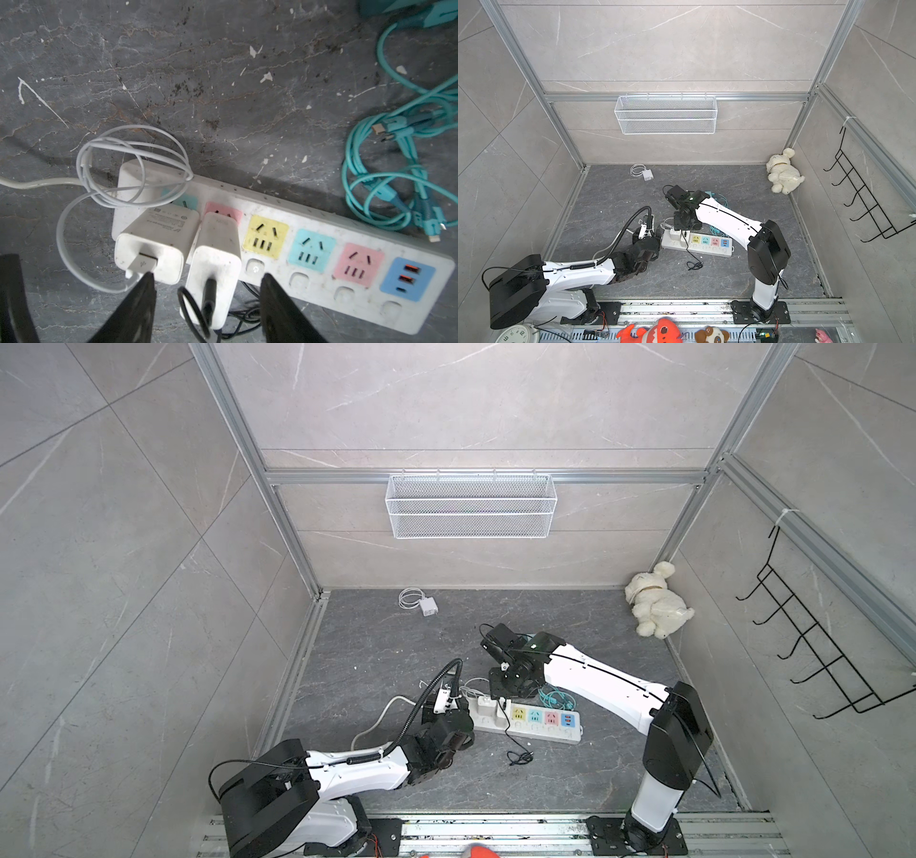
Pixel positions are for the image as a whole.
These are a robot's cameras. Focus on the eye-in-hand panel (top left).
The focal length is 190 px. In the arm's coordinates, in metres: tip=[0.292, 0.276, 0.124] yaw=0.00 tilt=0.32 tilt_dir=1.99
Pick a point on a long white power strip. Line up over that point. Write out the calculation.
Long white power strip: pixel (366, 306)
Going straight down, the gripper lands at: (212, 245)
Gap right in the picture ~ 0.136 m
Gap up in the picture ~ -0.078 m
Picture right, in the arm's axes = (cos(yaw), sin(yaw)) = (cos(0.00), sin(0.00)) = (1.000, 0.000)
Picture up, in the arm's axes = (-sin(yaw), cos(yaw)) = (0.000, 1.000)
Move = gap right * picture right + gap up * picture up = 0.136 * (1.000, 0.000) + (-0.078) * (0.000, 1.000) = (0.136, -0.078) m
Target = tip + move = (0.292, 0.276) + (0.136, -0.078) = (0.428, 0.198) m
Distance to move = sqrt(0.136**2 + (-0.078)**2) = 0.157 m
Lined up to begin with (within 0.02 m)? 0.157 >= 0.02, so no
